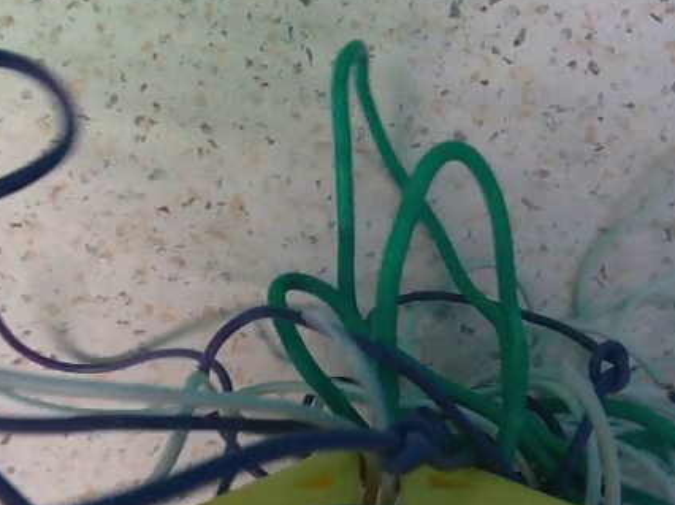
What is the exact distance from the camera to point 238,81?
0.141 metres

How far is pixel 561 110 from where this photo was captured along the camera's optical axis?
13.5 centimetres

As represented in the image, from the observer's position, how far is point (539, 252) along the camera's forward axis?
131 mm

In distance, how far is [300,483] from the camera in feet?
0.258

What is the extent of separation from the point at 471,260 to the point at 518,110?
3.6 centimetres

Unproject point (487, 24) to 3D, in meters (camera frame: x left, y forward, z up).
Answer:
(-0.034, 0.139, 0.052)

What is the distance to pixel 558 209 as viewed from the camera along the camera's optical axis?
132mm

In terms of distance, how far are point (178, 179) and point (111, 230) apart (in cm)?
1.8

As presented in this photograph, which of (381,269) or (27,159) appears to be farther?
(27,159)

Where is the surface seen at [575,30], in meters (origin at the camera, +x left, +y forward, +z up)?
(-0.054, 0.138, 0.051)

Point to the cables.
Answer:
[417,439]

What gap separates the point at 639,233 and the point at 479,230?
35mm

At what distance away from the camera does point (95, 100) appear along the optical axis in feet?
0.469

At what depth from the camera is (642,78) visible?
13.5cm

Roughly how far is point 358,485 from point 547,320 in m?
0.066

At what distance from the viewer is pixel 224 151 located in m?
0.139
